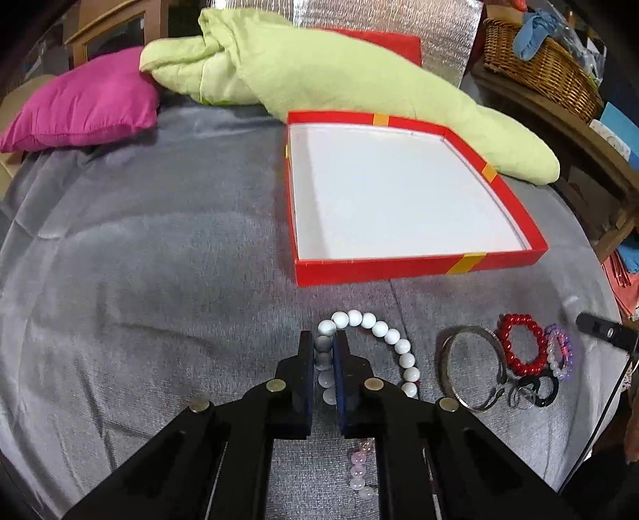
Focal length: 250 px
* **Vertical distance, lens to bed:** 5.4 inches.
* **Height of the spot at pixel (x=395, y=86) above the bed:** 3.8 inches.
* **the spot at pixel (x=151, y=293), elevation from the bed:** 0.0 inches.
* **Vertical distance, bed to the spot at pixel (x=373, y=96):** 2.9 inches.
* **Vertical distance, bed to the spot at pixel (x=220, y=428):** 2.3 inches.
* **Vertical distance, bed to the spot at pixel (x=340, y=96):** 2.6 inches.
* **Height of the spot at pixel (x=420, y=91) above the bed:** 3.9 inches.
